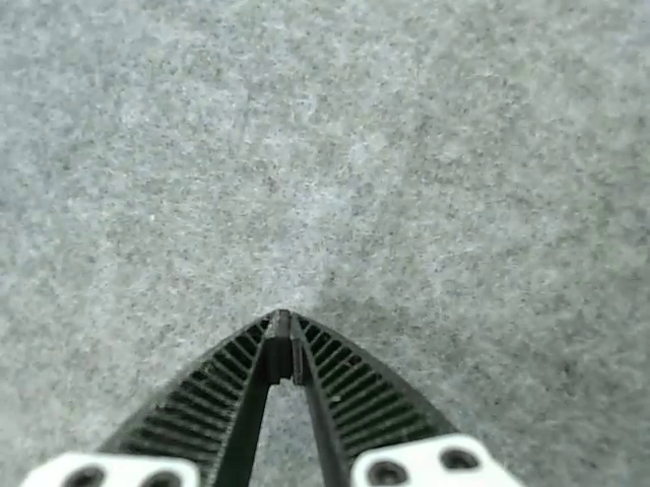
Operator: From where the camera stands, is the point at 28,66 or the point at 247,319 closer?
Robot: The point at 247,319.
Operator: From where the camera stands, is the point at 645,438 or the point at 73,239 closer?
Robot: The point at 645,438.
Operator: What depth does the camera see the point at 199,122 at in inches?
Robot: 5.8 inches.
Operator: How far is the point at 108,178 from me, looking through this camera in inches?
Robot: 5.9 inches.
